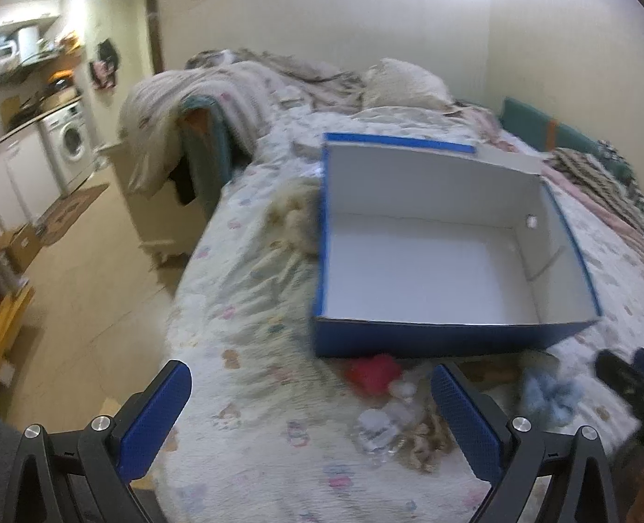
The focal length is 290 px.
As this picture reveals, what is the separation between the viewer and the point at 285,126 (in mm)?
869

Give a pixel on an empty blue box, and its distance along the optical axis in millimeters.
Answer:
(431,334), 222 millimeters

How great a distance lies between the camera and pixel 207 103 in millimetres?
476

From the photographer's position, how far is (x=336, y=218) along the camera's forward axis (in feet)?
1.389

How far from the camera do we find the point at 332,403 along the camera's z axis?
0.258 m

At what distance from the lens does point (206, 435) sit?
216 millimetres

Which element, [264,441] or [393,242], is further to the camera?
[393,242]

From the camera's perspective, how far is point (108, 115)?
214.6cm

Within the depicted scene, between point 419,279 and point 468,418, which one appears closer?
point 468,418

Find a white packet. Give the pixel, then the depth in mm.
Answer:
(380,427), 238 mm

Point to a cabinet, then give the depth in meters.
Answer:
(163, 219), 0.901 meters

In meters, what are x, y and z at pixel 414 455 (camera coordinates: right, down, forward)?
(0.089, 0.180, 0.212)

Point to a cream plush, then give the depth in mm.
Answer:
[291, 218], 407 mm

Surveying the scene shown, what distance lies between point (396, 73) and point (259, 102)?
2.390 ft

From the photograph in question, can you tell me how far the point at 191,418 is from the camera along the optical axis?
22.6 cm

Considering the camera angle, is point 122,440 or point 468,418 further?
point 468,418

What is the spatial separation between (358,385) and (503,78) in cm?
201.0

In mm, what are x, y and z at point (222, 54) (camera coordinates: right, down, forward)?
(-402, -871, 912)

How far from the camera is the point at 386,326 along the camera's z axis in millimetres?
212

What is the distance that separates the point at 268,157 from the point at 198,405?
1.757 feet

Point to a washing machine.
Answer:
[71, 146]

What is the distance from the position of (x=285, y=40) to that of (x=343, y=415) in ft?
5.769
